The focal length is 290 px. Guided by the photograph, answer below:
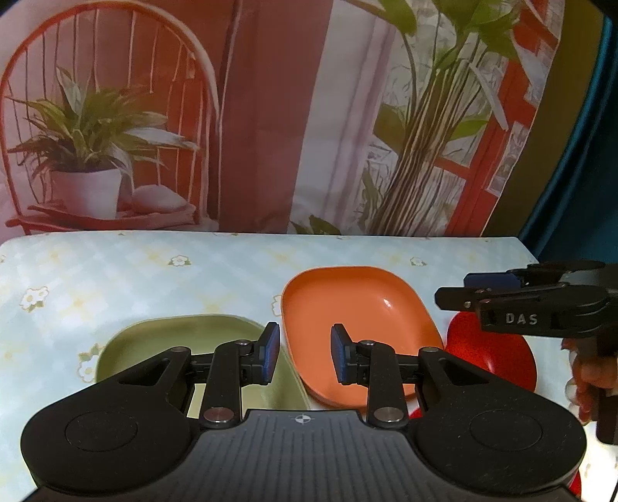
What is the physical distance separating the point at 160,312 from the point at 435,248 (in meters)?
0.39

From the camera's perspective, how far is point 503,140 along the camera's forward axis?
0.38 m

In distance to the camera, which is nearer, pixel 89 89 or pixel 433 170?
pixel 89 89

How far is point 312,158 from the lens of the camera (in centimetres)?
38.8

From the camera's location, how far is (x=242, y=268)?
12.68 inches

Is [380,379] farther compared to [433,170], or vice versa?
[433,170]

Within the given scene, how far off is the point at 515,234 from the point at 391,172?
0.47 meters

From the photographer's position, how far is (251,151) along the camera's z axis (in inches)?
14.48

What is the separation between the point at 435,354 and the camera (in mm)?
88

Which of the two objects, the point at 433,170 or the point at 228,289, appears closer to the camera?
the point at 228,289

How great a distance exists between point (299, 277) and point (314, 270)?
0.73 inches

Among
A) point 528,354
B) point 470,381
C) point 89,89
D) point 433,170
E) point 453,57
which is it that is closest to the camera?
point 470,381

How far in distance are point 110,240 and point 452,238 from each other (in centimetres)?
53.4

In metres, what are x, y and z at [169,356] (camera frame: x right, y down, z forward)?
(-0.044, 0.032, 0.084)

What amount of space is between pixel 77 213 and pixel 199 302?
304mm

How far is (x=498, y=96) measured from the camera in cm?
32.0

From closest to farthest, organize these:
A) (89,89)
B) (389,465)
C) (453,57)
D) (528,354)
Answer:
1. (389,465)
2. (528,354)
3. (89,89)
4. (453,57)

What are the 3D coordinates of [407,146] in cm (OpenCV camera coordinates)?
(15.2, -16.7, 38.3)

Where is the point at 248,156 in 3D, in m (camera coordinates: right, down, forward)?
(-0.075, -0.141, 0.373)

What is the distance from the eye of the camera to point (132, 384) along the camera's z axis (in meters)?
0.07

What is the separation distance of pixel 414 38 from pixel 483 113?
0.544ft

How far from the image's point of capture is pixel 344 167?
40.1 cm

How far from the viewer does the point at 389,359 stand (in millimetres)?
89
